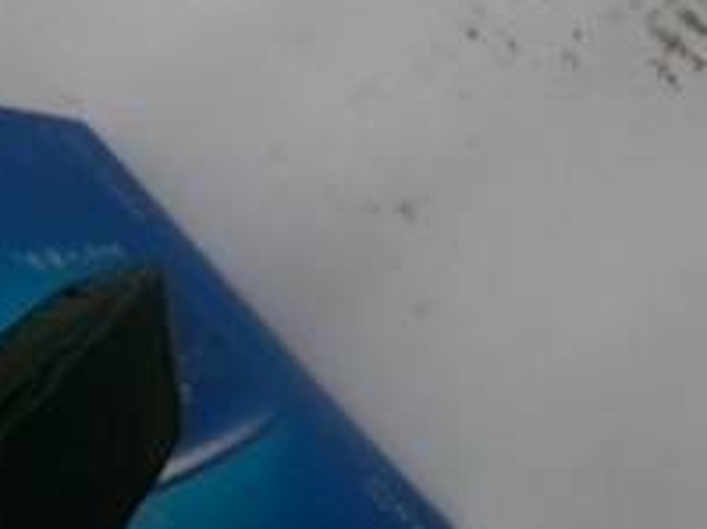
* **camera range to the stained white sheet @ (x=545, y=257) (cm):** 30.9
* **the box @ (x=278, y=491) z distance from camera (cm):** 25.2
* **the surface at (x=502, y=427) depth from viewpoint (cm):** 32.2
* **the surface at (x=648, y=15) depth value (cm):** 28.8
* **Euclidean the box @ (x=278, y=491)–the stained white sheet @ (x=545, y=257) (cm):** 13.9
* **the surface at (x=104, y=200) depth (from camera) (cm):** 30.5
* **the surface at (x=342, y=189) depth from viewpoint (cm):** 32.6
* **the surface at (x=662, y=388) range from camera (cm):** 30.4
